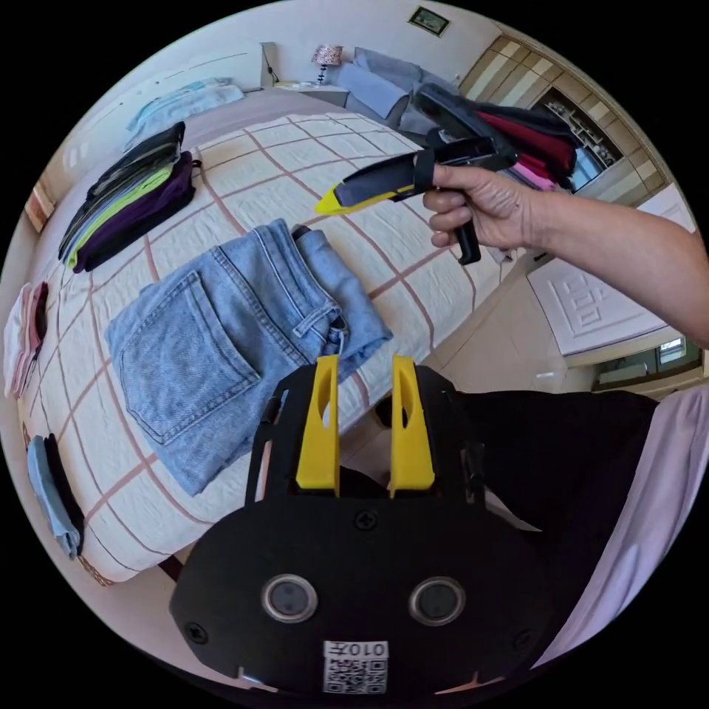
### Depth to the point at (193, 221), please.
11.4 in

### what is distance of the point at (538, 348) to the camera
57.7 in

### How far is the point at (203, 501) from where the picture was taken?
9.1 in

### The point at (411, 261) and the point at (492, 320): which is further from the camera?
the point at (492, 320)

### Please tell me the depth of the point at (274, 192) as seen from the camera.
13.5 in

